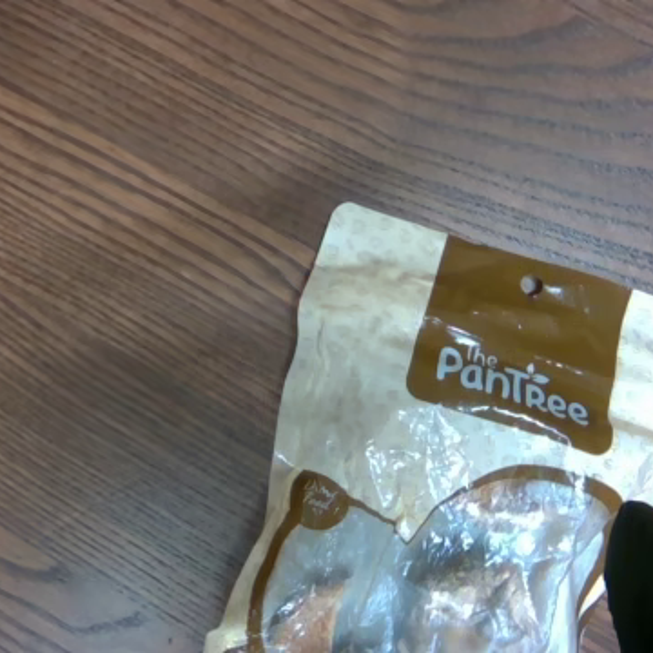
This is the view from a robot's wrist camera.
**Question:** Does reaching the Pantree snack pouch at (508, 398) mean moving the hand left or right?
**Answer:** right

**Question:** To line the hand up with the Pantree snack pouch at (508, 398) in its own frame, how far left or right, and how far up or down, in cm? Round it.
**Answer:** right: 8 / down: 4

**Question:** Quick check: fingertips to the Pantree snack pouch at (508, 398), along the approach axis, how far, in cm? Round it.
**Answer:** 10

